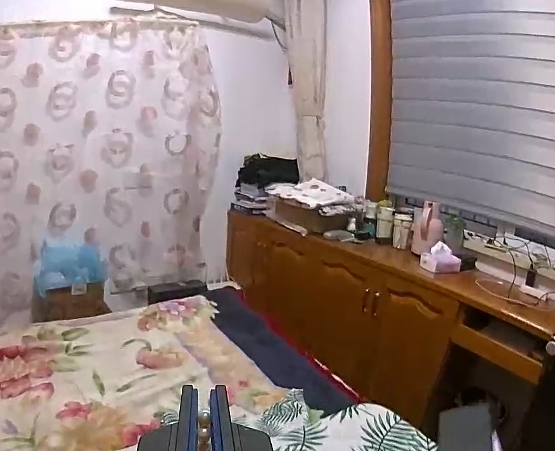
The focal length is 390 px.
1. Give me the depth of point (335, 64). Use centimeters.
220.2 centimeters
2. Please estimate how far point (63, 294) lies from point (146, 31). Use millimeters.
1490 millimeters
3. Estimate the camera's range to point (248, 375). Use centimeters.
106.2 centimeters
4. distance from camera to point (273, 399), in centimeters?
95.6 centimeters
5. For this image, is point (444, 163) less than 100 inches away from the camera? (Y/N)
Y
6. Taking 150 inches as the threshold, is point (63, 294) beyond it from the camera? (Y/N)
N
